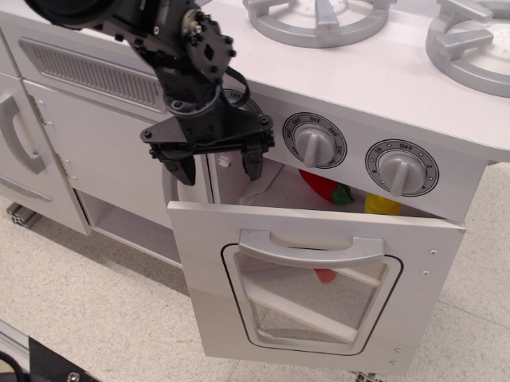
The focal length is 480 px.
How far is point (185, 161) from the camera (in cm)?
40.9
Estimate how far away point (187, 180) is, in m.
0.416
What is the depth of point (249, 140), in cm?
37.9
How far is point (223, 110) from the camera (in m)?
0.378
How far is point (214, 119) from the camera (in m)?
0.346
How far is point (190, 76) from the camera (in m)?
0.301
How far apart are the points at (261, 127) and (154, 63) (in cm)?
9.8
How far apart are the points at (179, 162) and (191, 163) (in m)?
0.040
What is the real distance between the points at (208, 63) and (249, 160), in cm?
10.7
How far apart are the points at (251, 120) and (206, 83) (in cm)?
6.0
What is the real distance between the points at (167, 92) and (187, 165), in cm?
9.9
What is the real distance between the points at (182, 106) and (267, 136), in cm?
7.9
